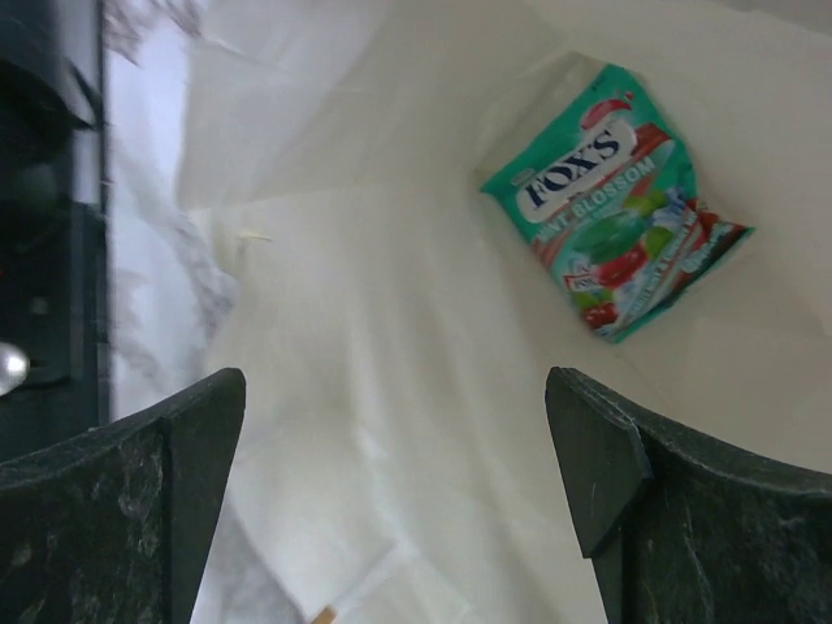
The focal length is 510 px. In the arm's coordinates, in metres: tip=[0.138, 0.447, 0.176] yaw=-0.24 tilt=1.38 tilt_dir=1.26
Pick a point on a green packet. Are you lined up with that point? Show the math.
Green packet: at (599, 194)
Spot straight below the gripper: (297, 475)
Offset right in the picture ≈ 0.178 m
Offset up in the picture ≈ 0.188 m
Picture right, in the arm's axes = (cos(yaw), sin(yaw)) = (cos(-0.24), sin(-0.24)) = (0.971, -0.238)
Picture up, in the arm's axes = (-sin(yaw), cos(yaw)) = (0.238, 0.971)
Move = offset right · picture right + offset up · picture up = 0.178 · (0.971, -0.238) + 0.188 · (0.238, 0.971) = (0.218, 0.140) m
Target = tip + move = (0.138, 0.447) + (0.218, 0.140) = (0.356, 0.587) m
Distance to move = √(0.218² + 0.140²) = 0.259 m
Lined up (within 0.02 m)? 0.259 ≥ 0.02, so no
